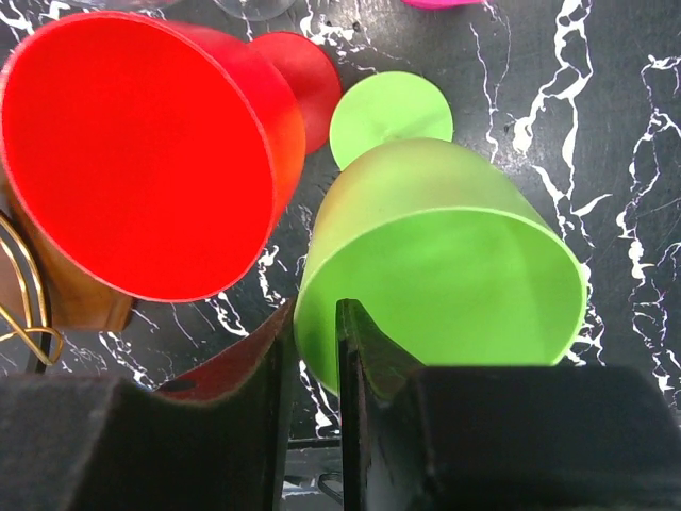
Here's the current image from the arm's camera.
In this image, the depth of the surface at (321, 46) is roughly 9.6 in.
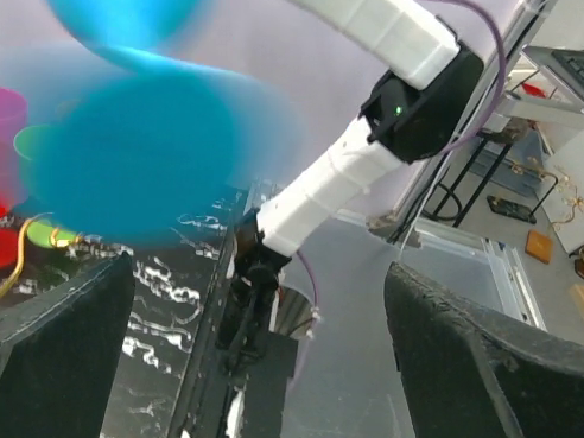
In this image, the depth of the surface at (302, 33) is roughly 28.3 in.
